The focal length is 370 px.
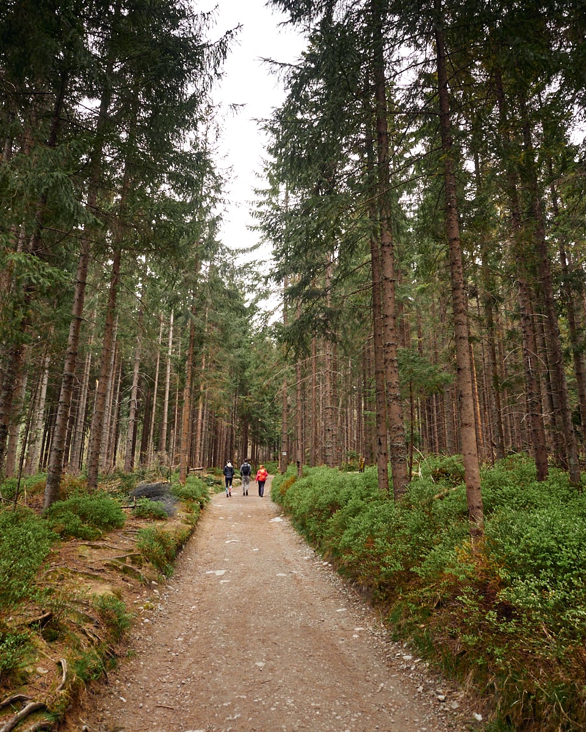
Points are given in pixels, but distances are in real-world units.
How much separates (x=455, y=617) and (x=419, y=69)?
10.5 metres

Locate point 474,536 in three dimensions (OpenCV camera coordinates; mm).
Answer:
(2692, 2529, 5414)

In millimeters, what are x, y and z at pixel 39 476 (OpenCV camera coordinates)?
(-9390, 4079, 13523)

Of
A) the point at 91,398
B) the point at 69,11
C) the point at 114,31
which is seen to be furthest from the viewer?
the point at 91,398

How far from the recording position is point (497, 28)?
6.50 m

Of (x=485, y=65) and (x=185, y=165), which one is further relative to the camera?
(x=185, y=165)

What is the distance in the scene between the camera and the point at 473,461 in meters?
6.14

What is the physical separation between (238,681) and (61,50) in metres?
10.6

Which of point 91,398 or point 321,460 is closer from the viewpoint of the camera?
point 321,460

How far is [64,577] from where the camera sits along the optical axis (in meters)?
5.28

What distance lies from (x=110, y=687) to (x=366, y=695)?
2.75 metres

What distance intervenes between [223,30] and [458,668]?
42.6 feet

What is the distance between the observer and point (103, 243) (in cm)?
838

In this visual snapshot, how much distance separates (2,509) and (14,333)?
12.7 feet

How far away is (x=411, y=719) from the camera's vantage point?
11.6 feet

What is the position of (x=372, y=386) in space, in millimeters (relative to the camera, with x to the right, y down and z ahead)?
(3959, 1024, 18297)

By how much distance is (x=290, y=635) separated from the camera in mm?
5238

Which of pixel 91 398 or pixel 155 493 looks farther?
pixel 91 398

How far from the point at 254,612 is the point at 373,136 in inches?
481

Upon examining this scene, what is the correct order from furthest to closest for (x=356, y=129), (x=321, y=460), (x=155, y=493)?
(x=321, y=460)
(x=155, y=493)
(x=356, y=129)

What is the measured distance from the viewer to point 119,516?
28.0ft

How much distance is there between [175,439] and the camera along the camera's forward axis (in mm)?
34750

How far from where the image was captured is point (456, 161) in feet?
23.2
